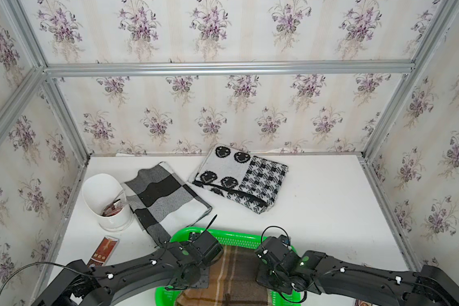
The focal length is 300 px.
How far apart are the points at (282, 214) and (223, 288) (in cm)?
34.8
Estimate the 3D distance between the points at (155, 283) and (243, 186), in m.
0.578
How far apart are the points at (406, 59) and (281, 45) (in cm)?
41.5
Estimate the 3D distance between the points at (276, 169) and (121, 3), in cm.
73.1
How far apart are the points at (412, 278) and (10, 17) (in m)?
1.122
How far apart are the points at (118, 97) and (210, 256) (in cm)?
68.8
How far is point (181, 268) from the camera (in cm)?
60.4
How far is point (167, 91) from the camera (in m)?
1.058
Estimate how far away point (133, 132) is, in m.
1.189
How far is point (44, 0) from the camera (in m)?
0.828
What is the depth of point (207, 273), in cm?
78.5
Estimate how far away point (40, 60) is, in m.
0.920
